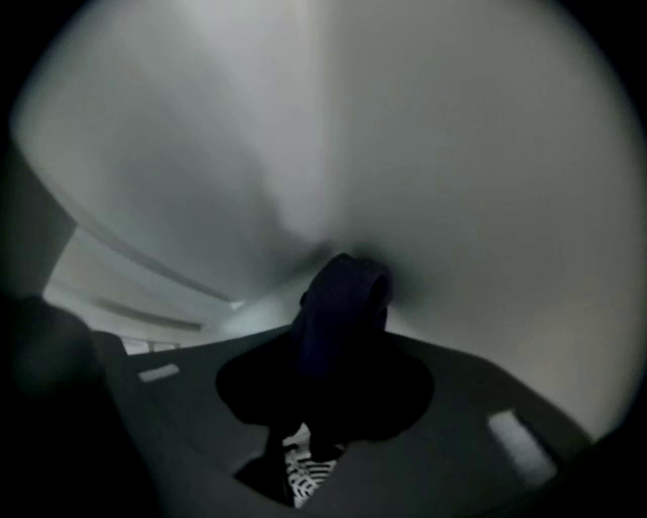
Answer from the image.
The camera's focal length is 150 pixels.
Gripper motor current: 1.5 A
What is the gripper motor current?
1.5 A
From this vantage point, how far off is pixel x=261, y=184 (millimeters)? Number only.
65
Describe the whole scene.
A dim, wide-angle view shows a dark surface in front of pale walls that meet in a corner. A dark blue, fabric-like item sits near the middle above a black shape, with a black-and-white patterned piece below it. Pale strips lie to the left and right on the dark surface.
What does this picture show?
It shows a dark blue, cloth-like item and a black shape on a dark surface against pale walls.
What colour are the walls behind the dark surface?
Pale grey or white
